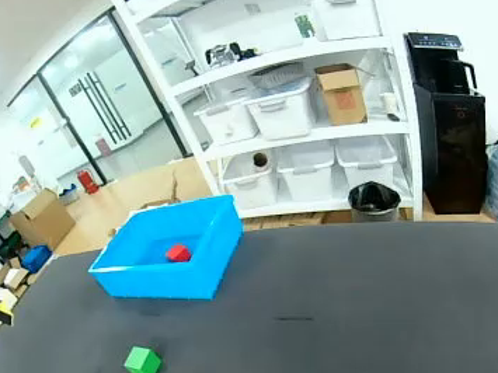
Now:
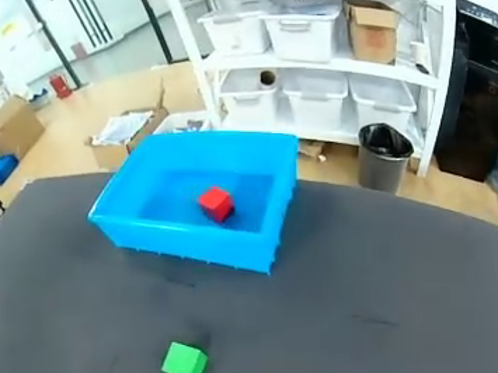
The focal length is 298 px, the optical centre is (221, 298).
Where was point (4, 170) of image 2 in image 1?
[38, 259]
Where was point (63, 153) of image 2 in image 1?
[90, 242]
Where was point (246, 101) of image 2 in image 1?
[246, 185]
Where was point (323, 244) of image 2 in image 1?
[257, 272]
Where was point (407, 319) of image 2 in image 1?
[325, 312]
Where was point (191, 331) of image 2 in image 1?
[154, 345]
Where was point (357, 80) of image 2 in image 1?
[343, 146]
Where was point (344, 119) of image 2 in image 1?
[336, 187]
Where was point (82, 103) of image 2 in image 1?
[107, 198]
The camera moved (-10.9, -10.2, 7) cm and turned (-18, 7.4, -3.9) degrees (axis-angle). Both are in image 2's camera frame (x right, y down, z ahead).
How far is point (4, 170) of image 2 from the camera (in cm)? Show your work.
Match in image 1: (38, 259)
Lens distortion: too large to triangulate
Depth by eye: about 206.1 cm
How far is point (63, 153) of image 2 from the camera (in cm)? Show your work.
Match in image 1: (90, 242)
Lens distortion: too large to triangulate
Depth by eye: about 198.4 cm
